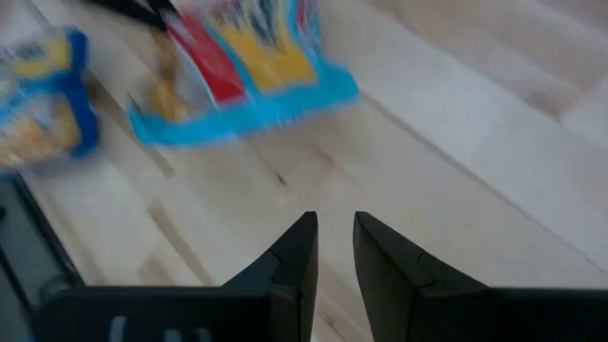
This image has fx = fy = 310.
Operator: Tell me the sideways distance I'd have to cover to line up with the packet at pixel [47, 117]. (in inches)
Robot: left 8.8
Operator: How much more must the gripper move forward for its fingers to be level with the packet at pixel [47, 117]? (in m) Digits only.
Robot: 0.149
